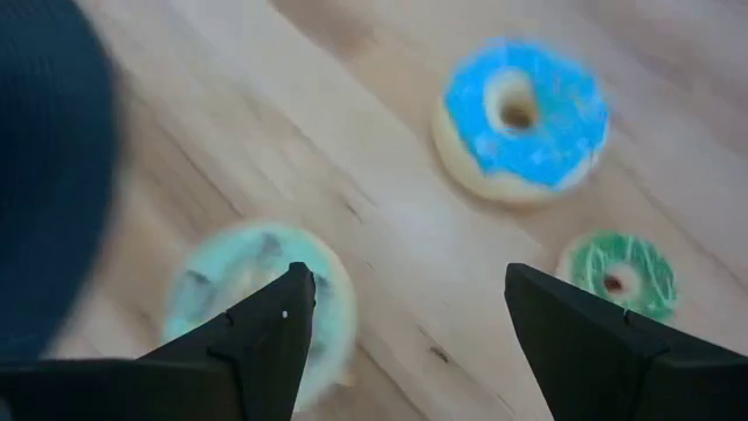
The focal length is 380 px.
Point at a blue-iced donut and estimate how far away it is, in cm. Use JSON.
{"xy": [520, 121], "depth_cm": 18.2}
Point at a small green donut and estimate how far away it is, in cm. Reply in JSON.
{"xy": [614, 264], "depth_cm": 16.6}
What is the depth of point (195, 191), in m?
0.204
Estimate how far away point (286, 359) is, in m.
0.082
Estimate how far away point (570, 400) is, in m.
0.078
